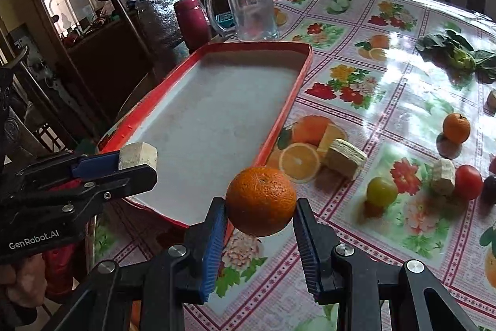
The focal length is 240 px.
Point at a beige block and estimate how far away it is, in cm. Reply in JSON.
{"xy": [347, 157], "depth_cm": 19.8}
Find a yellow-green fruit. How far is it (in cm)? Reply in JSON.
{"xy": [381, 191], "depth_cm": 17.4}
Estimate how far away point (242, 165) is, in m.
0.244
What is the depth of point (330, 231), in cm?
9.1
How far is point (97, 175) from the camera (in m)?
0.161
